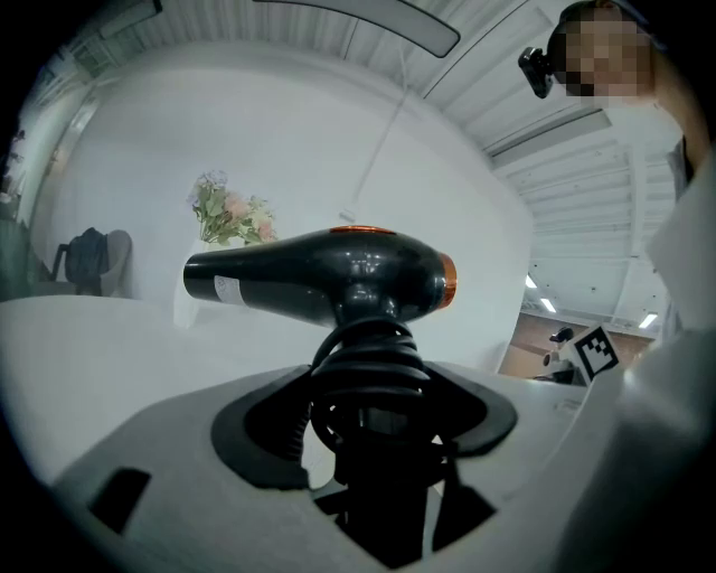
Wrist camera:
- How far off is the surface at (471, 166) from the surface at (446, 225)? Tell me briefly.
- Looks like 0.680m.
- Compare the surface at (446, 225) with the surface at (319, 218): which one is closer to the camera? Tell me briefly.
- The surface at (319, 218) is the nearer one.
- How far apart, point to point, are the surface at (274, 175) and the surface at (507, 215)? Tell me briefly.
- About 1.914m apart.
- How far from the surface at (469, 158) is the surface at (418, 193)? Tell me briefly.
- Looks like 0.742m.
